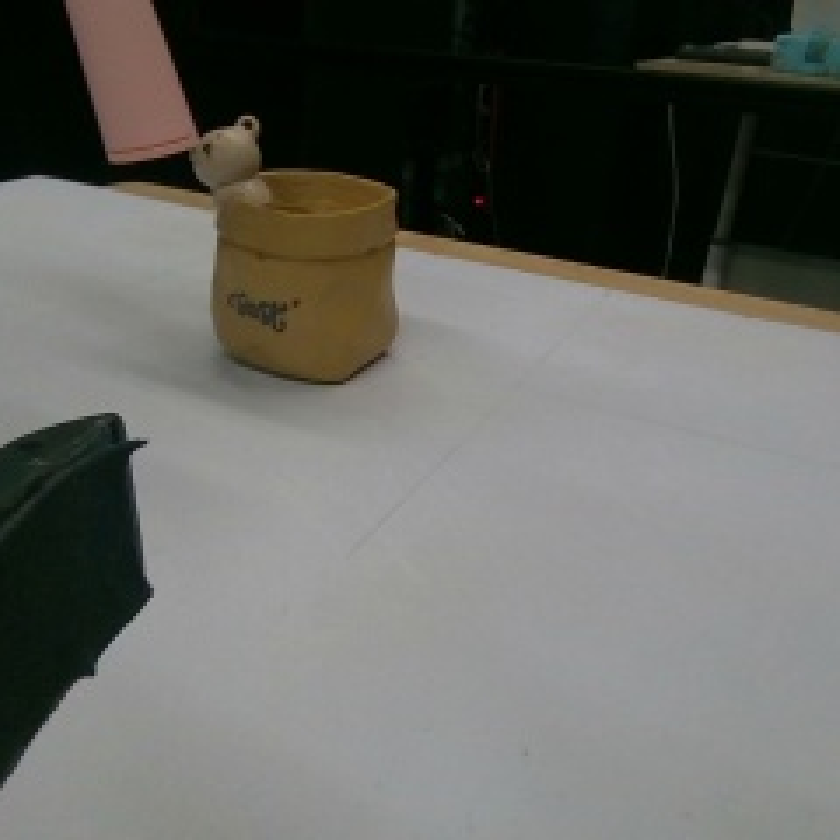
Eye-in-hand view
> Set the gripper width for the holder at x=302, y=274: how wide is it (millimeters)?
Around 77 millimeters, I'd say.
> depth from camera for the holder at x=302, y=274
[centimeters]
The camera is 31.0 centimeters from the holder at x=302, y=274.
